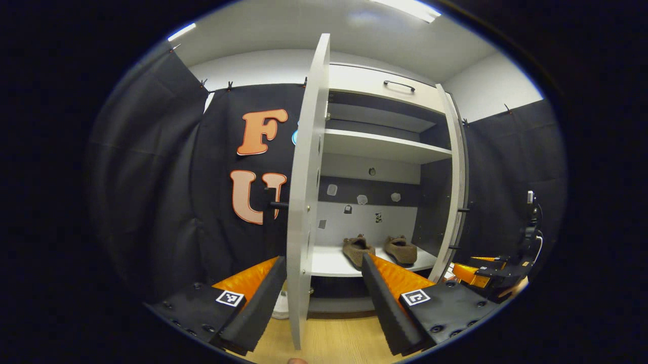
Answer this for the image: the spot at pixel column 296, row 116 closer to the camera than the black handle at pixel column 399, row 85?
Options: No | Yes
No

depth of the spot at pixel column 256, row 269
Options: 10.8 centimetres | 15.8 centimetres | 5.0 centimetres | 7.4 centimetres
10.8 centimetres

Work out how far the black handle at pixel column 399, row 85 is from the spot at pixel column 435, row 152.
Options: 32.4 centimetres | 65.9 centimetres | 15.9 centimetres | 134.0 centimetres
32.4 centimetres

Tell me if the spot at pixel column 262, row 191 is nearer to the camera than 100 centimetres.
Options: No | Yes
Yes

